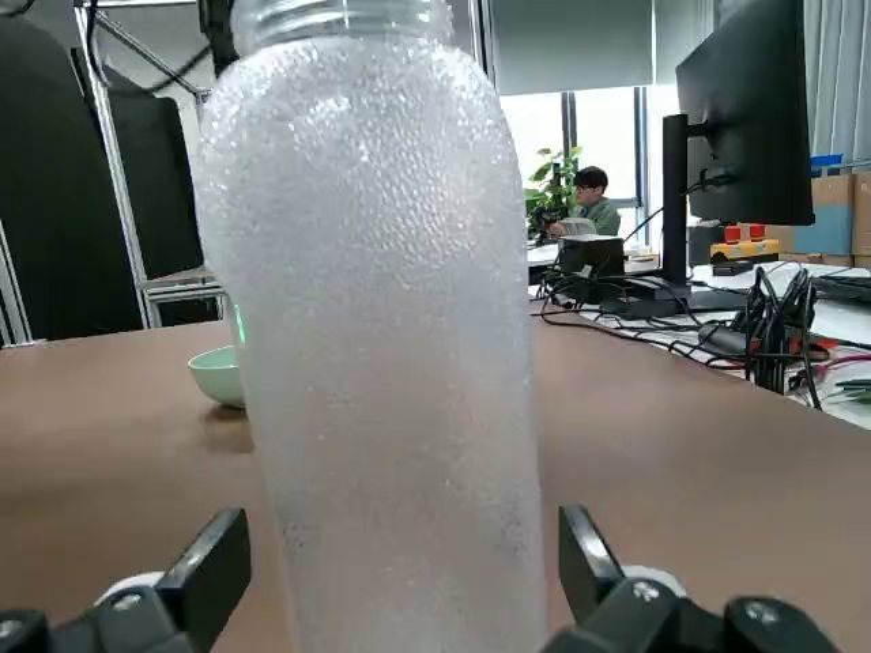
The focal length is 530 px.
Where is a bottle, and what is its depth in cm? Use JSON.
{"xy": [383, 342], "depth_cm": 12.1}
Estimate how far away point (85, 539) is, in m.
0.355
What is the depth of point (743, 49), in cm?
74.7
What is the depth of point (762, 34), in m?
0.695
